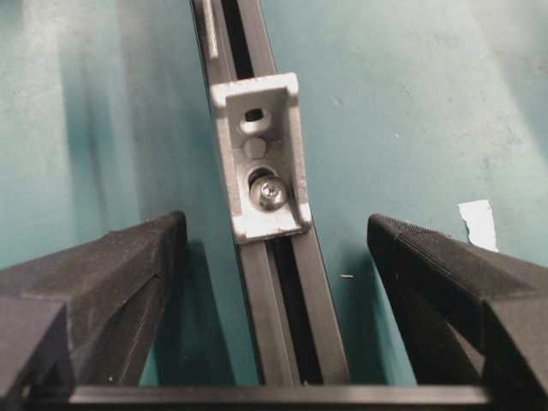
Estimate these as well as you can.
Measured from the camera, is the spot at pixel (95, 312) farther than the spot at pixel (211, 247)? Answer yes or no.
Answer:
No.
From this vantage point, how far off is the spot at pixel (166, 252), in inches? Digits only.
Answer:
5.8
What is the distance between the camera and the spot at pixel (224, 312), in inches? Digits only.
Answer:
6.3
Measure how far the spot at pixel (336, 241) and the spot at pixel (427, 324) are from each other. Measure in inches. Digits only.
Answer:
1.8
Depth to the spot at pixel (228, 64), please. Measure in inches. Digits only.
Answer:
6.1
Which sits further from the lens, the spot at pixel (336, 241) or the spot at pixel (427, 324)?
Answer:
spot at pixel (336, 241)
